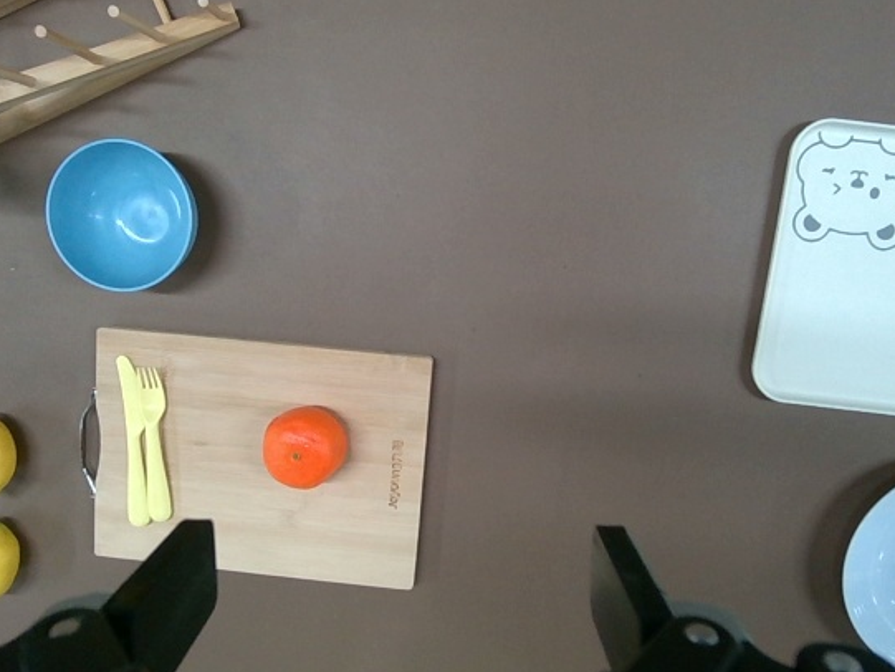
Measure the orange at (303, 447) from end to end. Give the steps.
True size: about 7.6 cm
Edges: (263, 447), (348, 447)
Size in pixels = 348 - 263 = 85 px
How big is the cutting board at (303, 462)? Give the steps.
True size: about 32.2 cm
Edges: (101, 444), (423, 473)
Size in pixels = sqrt((423 - 101)^2 + (473 - 444)^2) = 323 px
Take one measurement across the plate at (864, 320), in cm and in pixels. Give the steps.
True size: about 26.7 cm
Edges: (859, 409), (891, 126)
Size in pixels = sqrt((891 - 859)^2 + (409 - 126)^2) = 285 px
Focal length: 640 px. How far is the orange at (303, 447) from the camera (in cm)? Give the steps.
Depth = focal length * true size / size in pixels = 640 * 7.6 / 85 = 57.2 cm
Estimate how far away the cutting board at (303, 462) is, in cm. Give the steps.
Depth = focal length * true size / size in pixels = 640 * 32.2 / 323 = 63.8 cm
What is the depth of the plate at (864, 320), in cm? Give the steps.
Depth = focal length * true size / size in pixels = 640 * 26.7 / 285 = 60.0 cm
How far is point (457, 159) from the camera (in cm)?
60.4
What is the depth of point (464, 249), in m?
0.614
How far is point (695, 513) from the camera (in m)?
0.638
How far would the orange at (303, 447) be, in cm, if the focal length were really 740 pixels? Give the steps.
Depth = focal length * true size / size in pixels = 740 * 7.6 / 85 = 66.2 cm
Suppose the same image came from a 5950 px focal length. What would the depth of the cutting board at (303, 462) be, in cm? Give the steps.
Depth = focal length * true size / size in pixels = 5950 * 32.2 / 323 = 593.2 cm
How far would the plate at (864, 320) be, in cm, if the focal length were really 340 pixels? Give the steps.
Depth = focal length * true size / size in pixels = 340 * 26.7 / 285 = 31.9 cm
